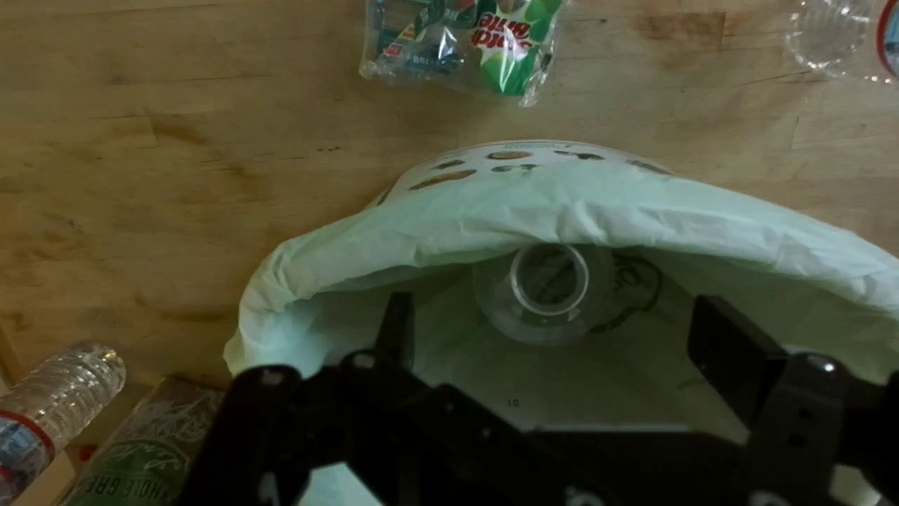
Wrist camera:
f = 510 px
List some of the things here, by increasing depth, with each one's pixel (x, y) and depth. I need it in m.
green sponge package: [501, 47], 0.329 m
green snack bag: [513, 39], 0.330 m
green snack bag: [147, 460], 0.395 m
clear plastic bottle: [53, 403], 0.416 m

